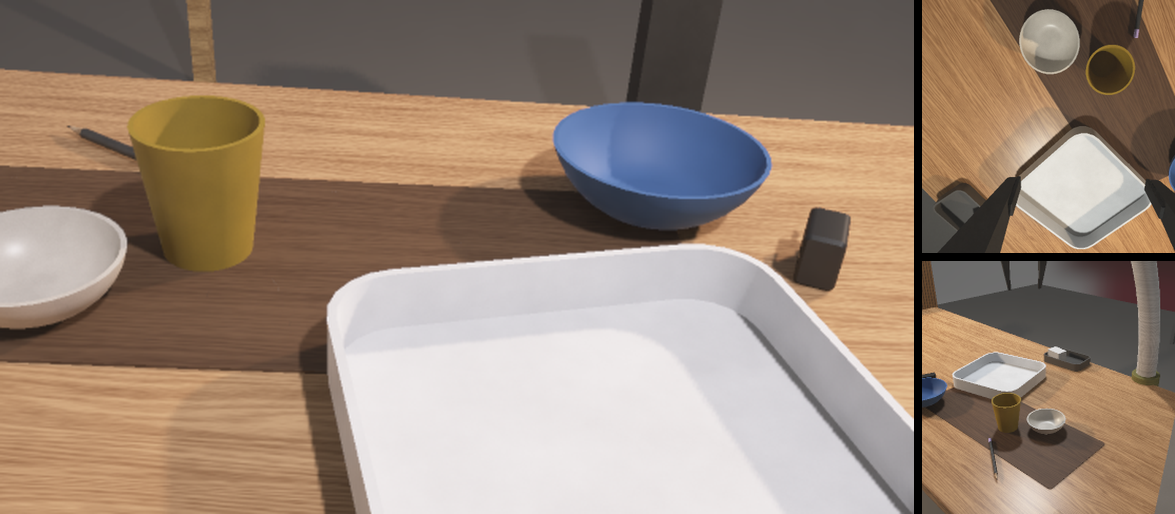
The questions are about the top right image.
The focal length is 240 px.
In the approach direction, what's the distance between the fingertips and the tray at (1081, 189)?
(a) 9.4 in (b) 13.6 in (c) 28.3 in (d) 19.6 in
b
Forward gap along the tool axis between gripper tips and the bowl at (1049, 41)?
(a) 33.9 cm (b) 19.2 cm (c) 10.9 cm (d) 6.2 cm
a
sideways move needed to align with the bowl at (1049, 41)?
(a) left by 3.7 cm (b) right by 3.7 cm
a
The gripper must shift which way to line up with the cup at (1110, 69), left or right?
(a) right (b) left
a
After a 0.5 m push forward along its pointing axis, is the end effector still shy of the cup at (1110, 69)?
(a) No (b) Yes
a
